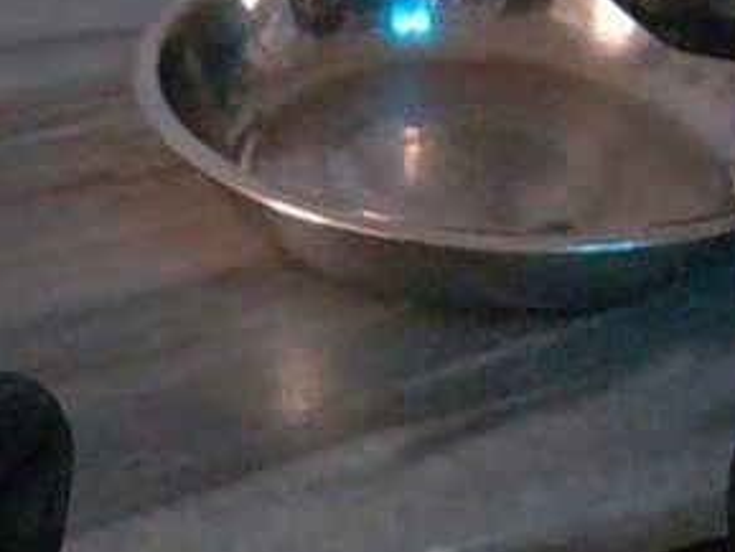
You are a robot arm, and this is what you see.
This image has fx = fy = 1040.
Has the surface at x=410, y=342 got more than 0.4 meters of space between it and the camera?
No.
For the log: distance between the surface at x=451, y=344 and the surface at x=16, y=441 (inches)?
4.9 inches.
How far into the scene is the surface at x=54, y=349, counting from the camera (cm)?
19.3 centimeters.
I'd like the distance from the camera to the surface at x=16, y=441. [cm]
8.5 centimeters.
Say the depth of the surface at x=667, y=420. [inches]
7.4 inches.
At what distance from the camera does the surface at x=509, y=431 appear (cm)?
18.2 centimeters.
